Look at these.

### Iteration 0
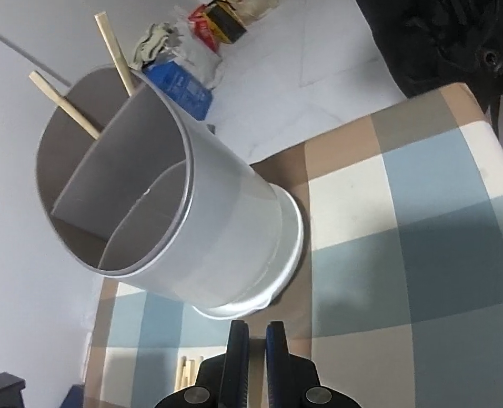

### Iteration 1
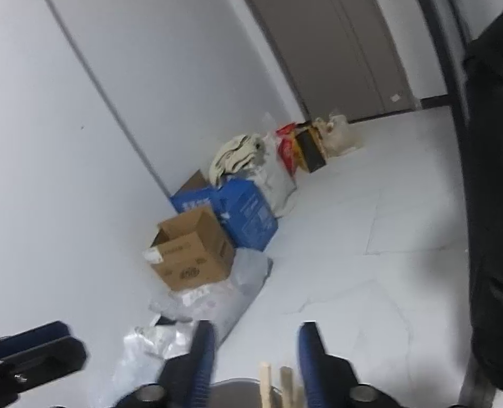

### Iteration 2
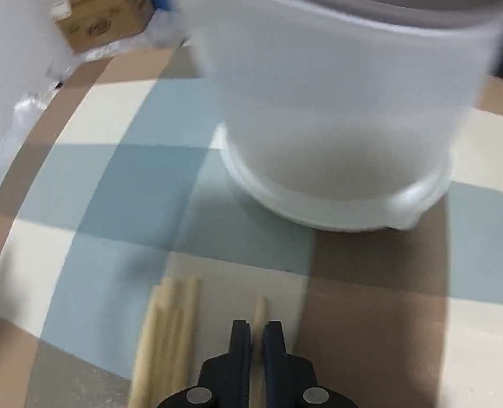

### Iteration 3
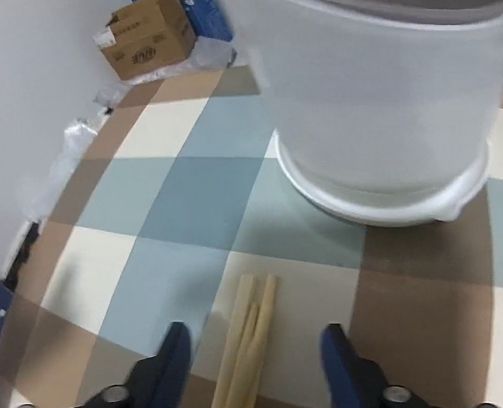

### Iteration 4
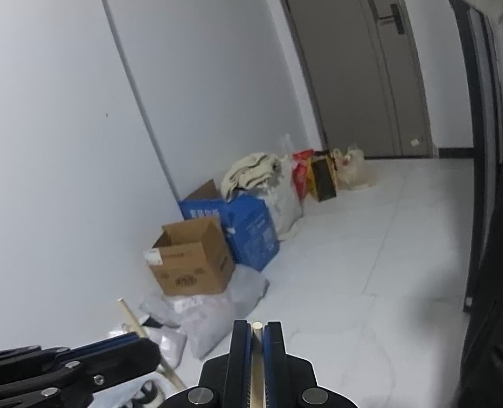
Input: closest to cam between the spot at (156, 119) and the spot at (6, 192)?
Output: spot at (6, 192)
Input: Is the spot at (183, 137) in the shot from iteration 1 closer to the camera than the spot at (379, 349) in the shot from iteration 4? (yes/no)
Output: no
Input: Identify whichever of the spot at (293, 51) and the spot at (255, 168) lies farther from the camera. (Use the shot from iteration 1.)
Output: spot at (293, 51)
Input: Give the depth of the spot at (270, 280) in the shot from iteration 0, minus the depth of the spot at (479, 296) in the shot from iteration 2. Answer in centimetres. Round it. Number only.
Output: 10
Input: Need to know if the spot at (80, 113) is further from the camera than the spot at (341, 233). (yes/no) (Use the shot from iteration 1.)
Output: no
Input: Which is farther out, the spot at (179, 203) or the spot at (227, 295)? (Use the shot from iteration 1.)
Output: spot at (179, 203)
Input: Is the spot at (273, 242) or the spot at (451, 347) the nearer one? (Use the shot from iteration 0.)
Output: spot at (451, 347)
